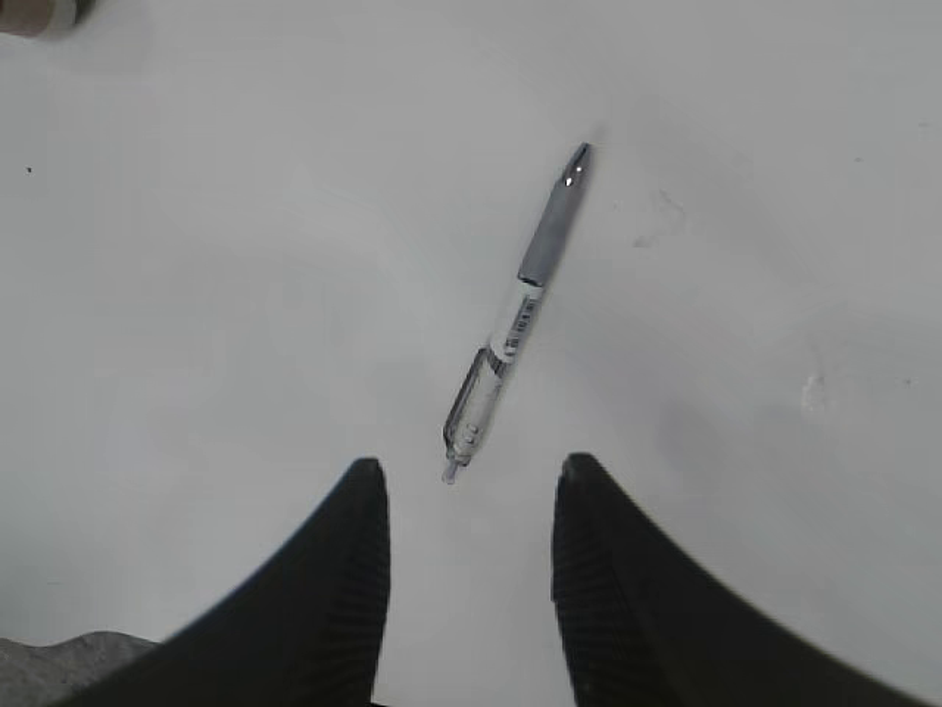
[request] How far do I shift left or right to line up with the pen seen at (511, 329)?
[reply] right by 2.1 cm
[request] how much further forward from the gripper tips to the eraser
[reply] no eraser in this image
